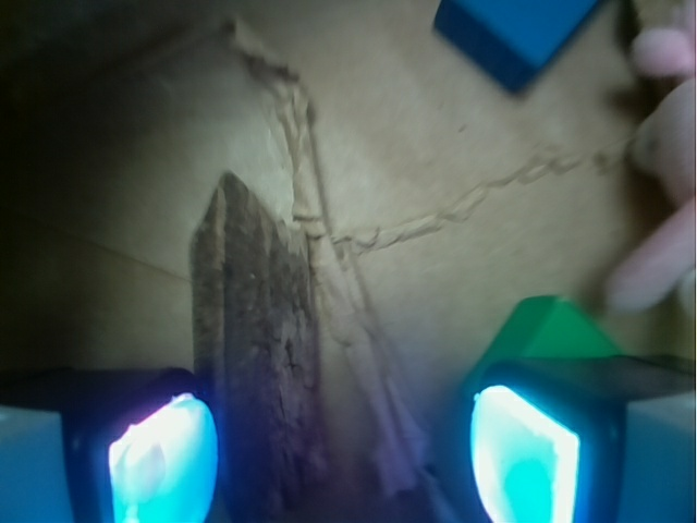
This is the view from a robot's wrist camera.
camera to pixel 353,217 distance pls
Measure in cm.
~8.6 cm
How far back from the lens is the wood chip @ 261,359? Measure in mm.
~80 mm
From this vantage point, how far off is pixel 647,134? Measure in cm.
~8.0 cm
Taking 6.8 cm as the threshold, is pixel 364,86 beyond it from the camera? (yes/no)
yes
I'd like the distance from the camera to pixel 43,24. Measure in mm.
~75 mm
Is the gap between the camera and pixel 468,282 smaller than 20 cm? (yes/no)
yes
